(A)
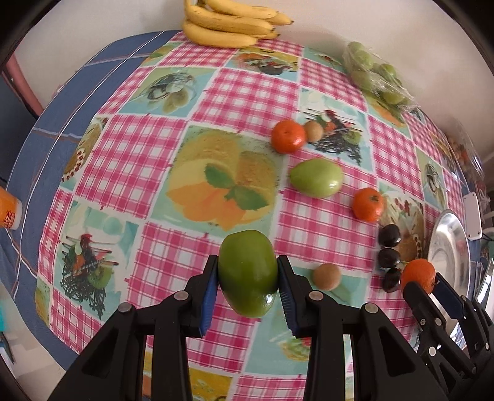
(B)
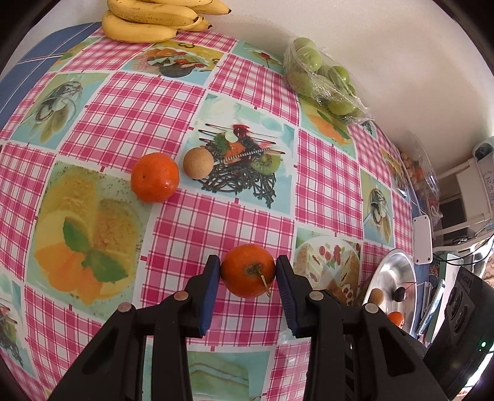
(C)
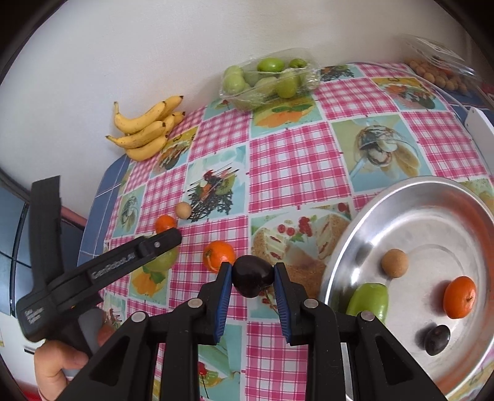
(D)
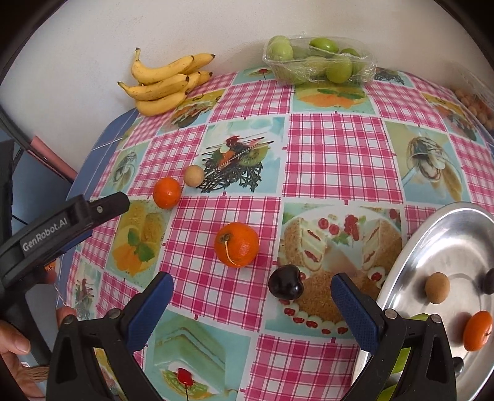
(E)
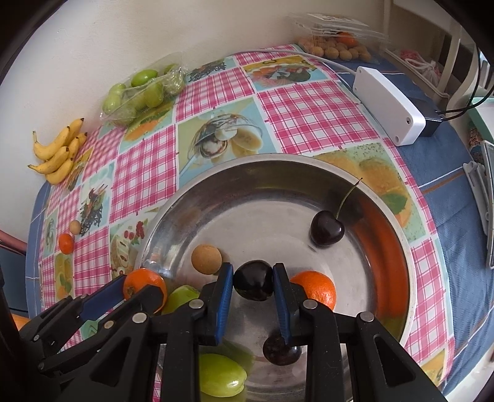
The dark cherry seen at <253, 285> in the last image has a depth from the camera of 0.115 m.
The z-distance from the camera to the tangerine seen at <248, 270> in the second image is 0.109 m.
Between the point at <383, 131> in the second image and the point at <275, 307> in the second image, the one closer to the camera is the point at <275, 307> in the second image.
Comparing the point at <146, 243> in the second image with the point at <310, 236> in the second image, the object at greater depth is the point at <310, 236> in the second image.
